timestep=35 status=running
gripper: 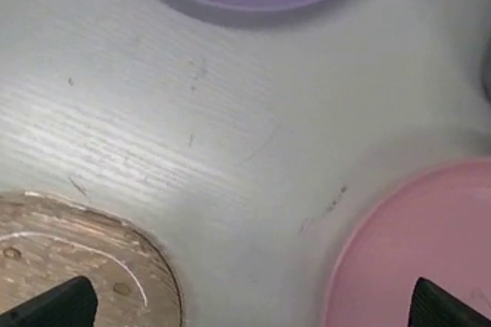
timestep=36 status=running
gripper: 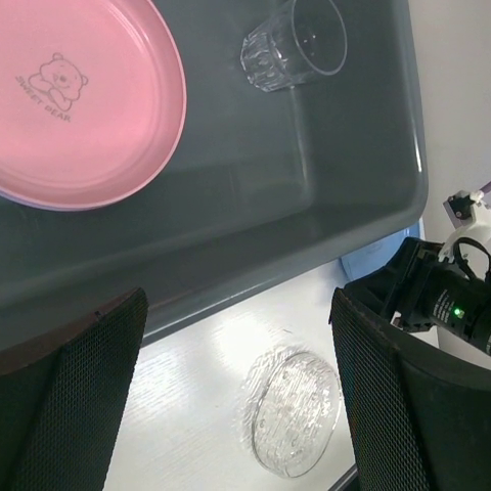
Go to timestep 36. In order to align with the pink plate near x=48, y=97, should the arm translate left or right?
left
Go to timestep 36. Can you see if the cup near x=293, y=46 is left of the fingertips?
No
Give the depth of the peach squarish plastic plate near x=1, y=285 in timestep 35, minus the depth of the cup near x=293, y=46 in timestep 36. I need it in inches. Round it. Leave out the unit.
-3
